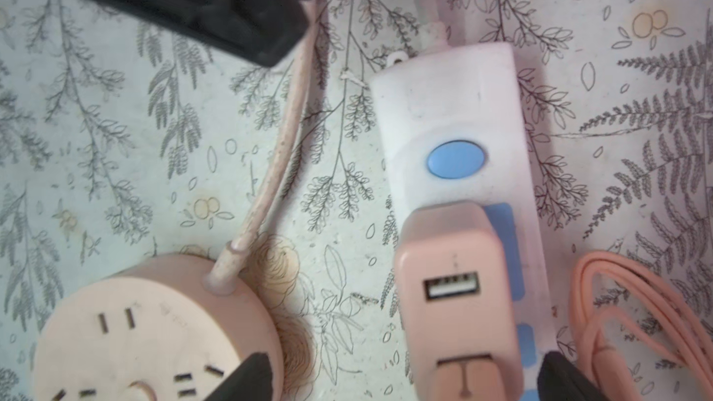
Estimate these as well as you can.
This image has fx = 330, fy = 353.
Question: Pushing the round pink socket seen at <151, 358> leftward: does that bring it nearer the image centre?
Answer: no

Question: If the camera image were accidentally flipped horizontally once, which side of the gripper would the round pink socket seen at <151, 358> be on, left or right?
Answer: right

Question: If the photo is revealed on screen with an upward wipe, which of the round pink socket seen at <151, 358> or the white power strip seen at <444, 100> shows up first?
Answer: the round pink socket

